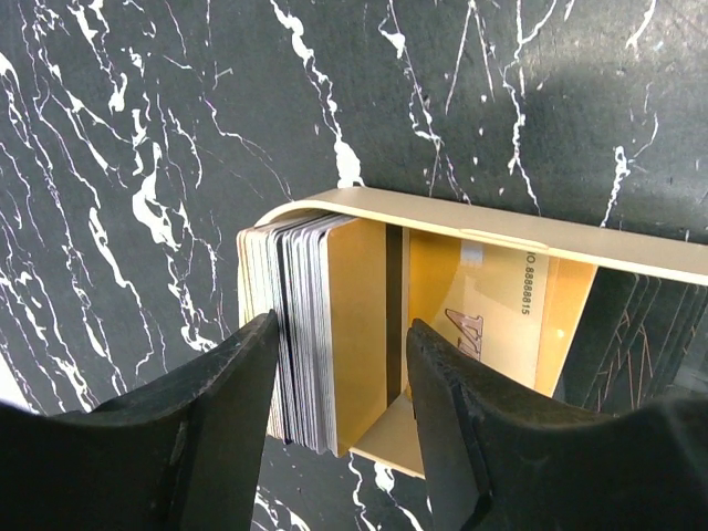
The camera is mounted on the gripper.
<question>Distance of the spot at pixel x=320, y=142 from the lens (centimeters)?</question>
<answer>18.5 cm.</answer>
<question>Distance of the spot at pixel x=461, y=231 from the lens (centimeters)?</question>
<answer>12.5 cm.</answer>
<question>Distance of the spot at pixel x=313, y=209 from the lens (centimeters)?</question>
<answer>15.6 cm.</answer>
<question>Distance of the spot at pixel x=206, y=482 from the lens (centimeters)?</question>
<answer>7.4 cm.</answer>
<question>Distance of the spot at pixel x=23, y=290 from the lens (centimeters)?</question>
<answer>33.2 cm.</answer>
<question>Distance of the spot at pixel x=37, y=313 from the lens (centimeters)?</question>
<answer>33.6 cm.</answer>
